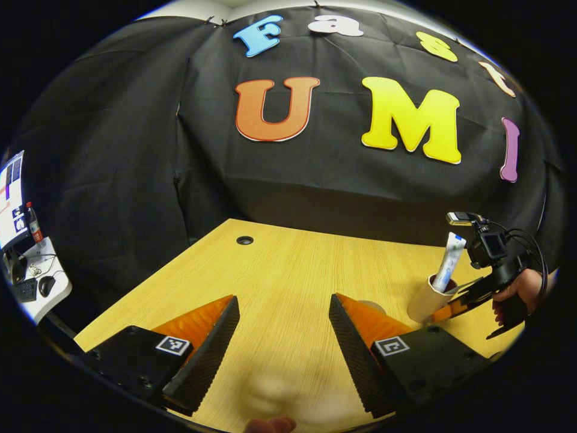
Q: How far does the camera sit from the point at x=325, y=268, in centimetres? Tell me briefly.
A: The camera is separated from the point at x=325, y=268 by 44 cm.
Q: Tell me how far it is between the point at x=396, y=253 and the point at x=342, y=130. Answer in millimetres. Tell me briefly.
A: The point at x=342, y=130 lies at a distance from the point at x=396, y=253 of about 458 mm.
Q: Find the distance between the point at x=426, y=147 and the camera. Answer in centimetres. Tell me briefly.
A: Relative to the camera, the point at x=426, y=147 sits at a depth of 45 cm.
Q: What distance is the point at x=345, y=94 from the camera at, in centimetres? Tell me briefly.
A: The point at x=345, y=94 appears at a camera distance of 48 cm.
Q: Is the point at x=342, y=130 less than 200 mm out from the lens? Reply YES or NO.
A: NO
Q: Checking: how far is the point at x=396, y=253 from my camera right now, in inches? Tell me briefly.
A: The point at x=396, y=253 has a depth from the camera of 20 in.
